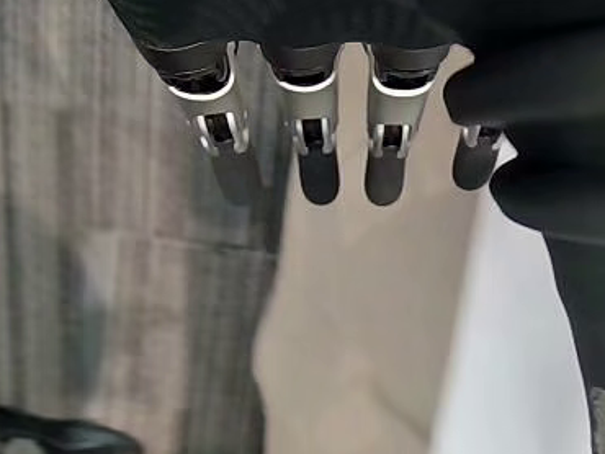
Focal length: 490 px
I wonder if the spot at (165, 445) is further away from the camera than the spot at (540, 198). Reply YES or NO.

YES.

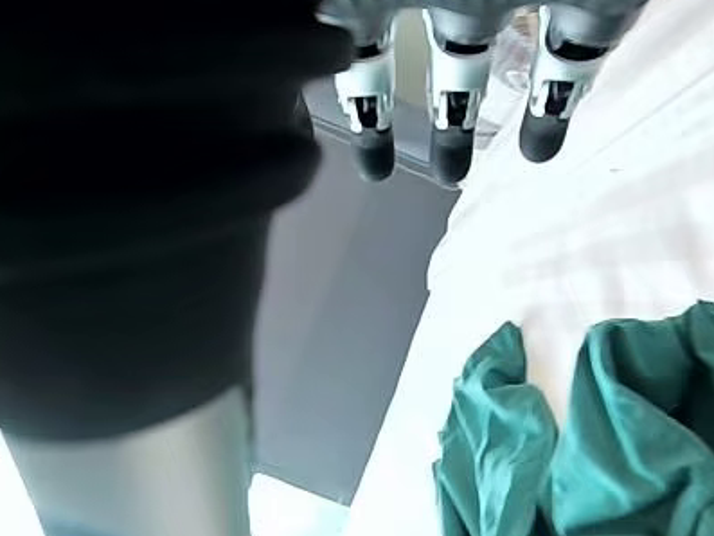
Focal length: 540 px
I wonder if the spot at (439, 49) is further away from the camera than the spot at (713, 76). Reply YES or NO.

NO.

